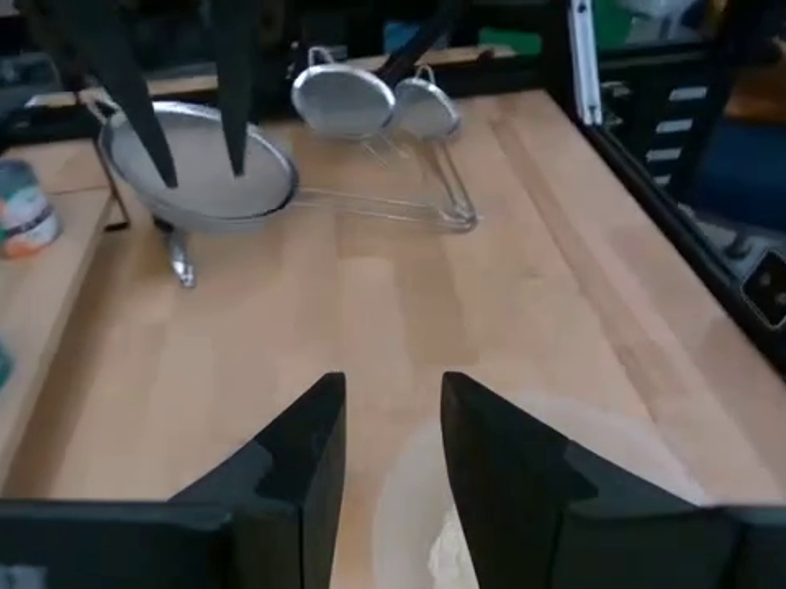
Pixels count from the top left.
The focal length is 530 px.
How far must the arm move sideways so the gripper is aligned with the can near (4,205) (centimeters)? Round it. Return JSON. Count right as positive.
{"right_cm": -27}
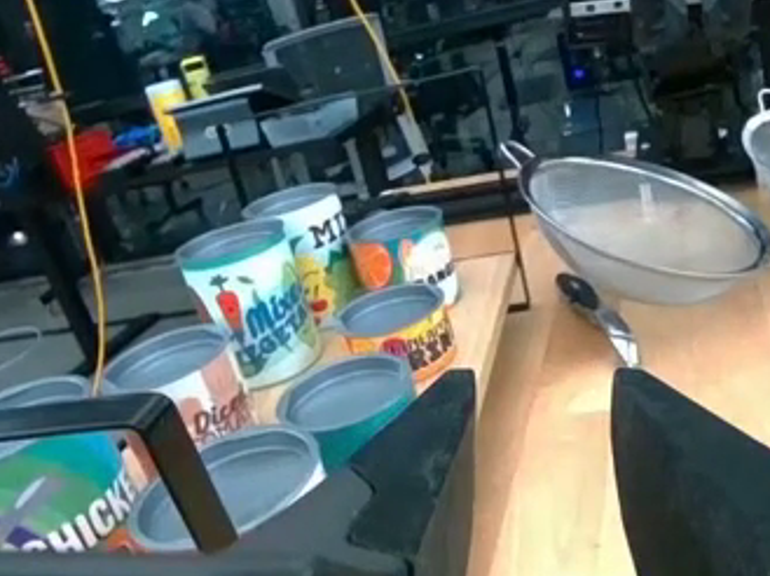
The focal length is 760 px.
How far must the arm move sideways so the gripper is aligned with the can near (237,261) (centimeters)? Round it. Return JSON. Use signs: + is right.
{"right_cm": -14}
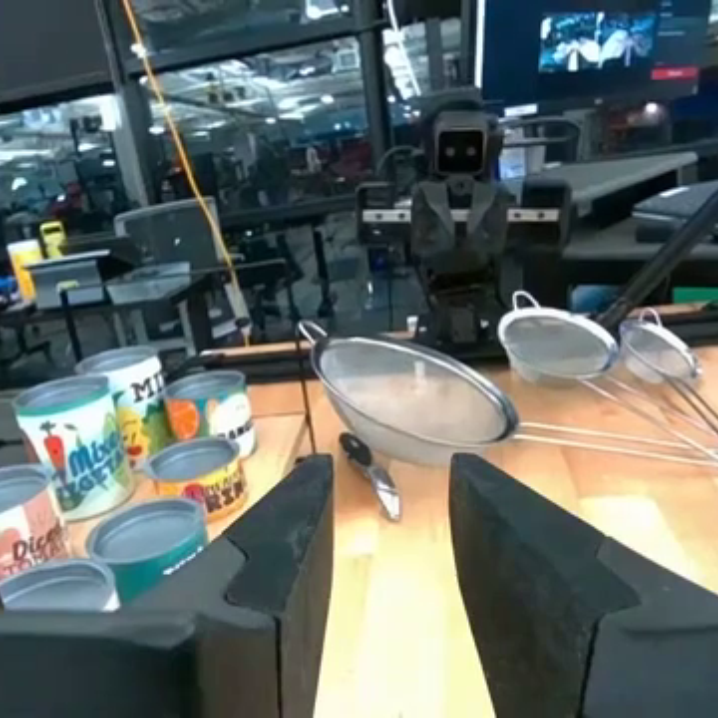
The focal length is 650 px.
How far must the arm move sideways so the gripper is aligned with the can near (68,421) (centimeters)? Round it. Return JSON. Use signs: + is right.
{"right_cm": -18}
